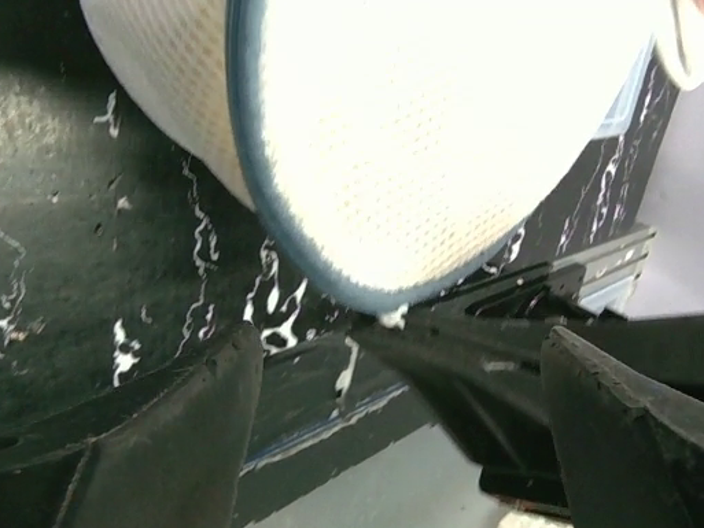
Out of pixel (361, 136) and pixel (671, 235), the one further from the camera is pixel (671, 235).
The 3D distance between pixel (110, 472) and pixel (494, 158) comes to 0.151 metres.
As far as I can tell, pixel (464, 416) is 0.211 metres from the camera.
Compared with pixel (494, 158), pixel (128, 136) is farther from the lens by 0.039 metres.
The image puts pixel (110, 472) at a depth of 0.077 metres.
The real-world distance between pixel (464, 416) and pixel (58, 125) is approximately 0.174 metres.
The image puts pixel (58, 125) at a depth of 0.213 metres.
